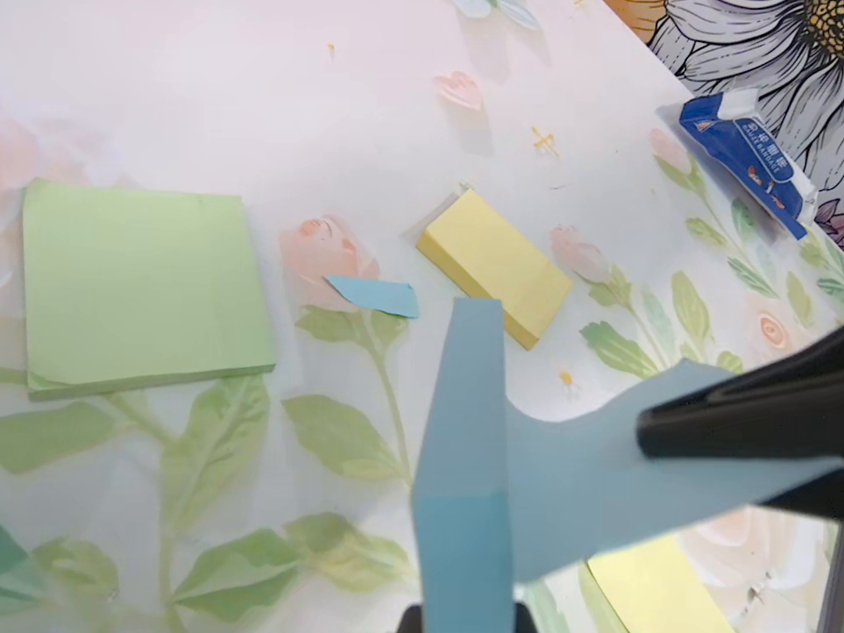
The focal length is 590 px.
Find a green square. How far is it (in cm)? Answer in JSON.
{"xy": [142, 291], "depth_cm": 21.9}
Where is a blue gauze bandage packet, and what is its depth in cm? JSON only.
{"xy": [720, 119], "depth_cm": 51.5}
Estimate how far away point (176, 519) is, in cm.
18.9
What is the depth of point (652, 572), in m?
0.265
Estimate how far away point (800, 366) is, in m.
0.103
